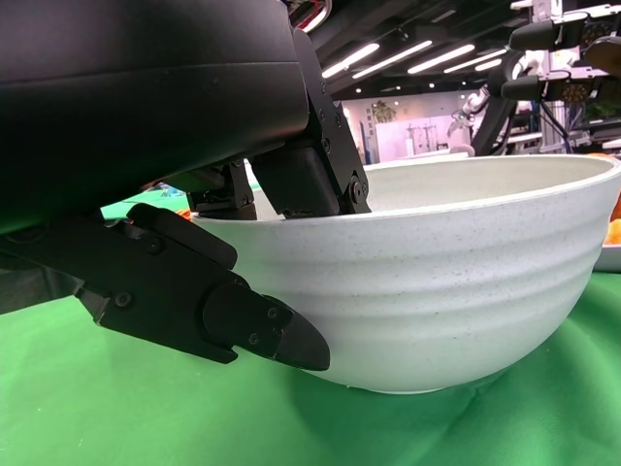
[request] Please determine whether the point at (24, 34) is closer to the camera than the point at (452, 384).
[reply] yep
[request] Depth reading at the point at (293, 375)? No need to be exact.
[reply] 8 inches
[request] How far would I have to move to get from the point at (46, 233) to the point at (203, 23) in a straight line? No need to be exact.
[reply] 2 inches
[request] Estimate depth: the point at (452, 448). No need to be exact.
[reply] 6 inches
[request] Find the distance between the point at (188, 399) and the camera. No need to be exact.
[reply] 8 inches
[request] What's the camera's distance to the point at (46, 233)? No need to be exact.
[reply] 3 inches
